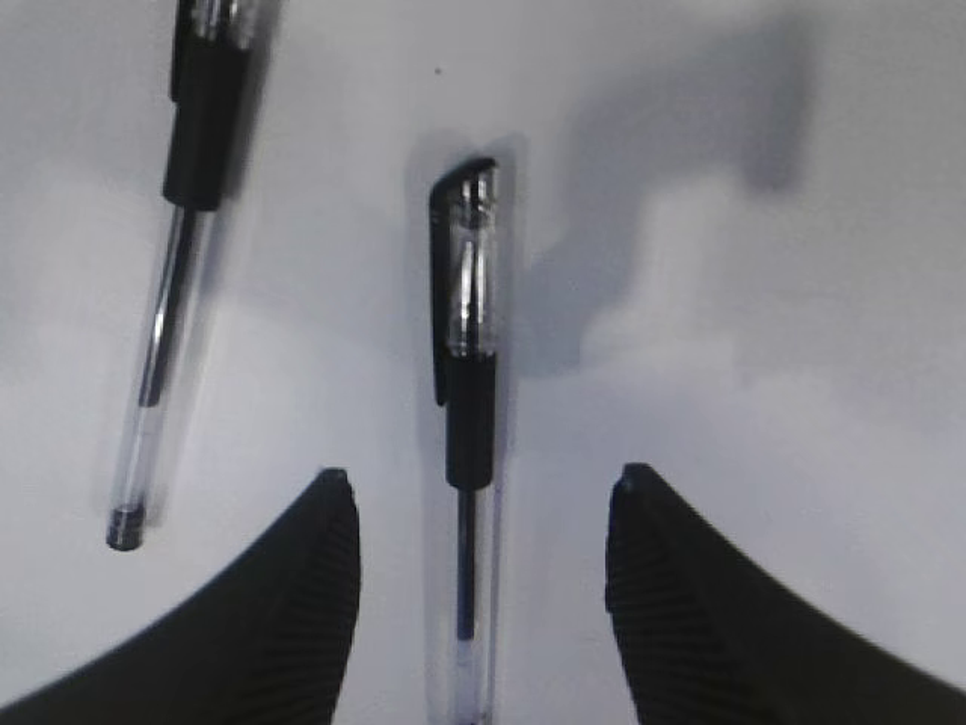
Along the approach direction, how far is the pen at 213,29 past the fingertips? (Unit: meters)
0.037 m
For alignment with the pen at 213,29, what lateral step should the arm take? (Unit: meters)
0.044 m to the left
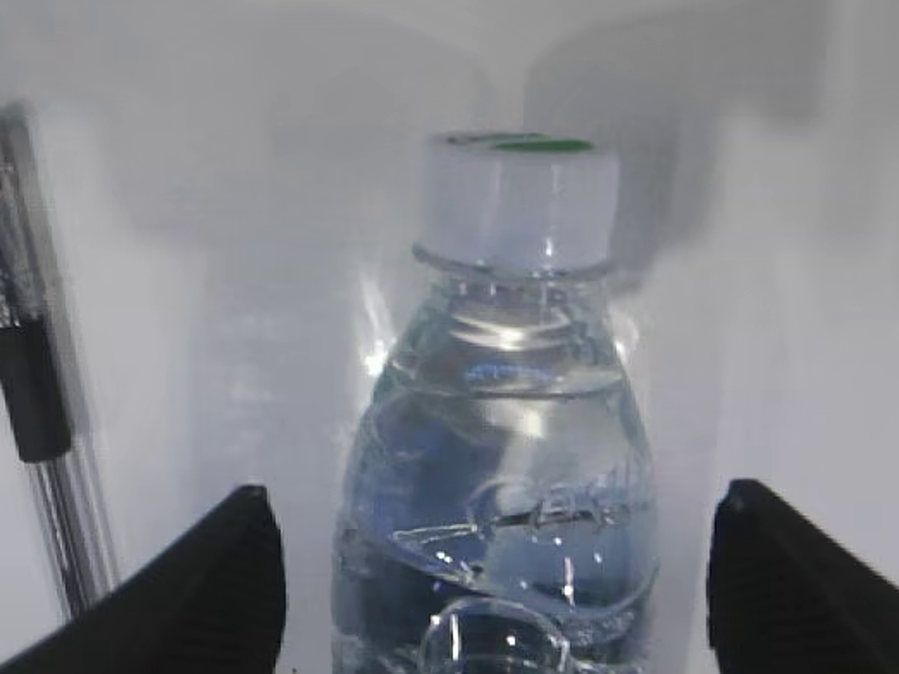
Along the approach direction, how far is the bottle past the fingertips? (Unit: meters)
0.007 m
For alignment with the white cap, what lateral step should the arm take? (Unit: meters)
0.006 m to the right
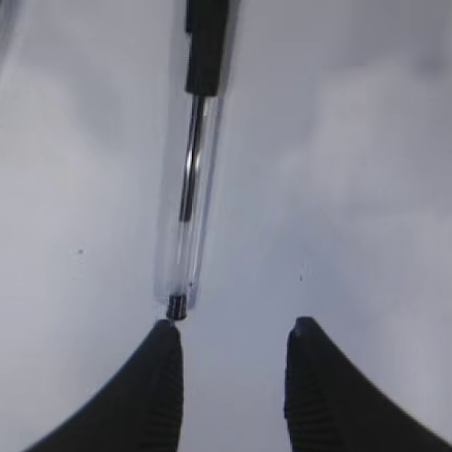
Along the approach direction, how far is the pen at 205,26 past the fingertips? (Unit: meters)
0.062 m
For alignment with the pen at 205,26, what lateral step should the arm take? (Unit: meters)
0.006 m to the left
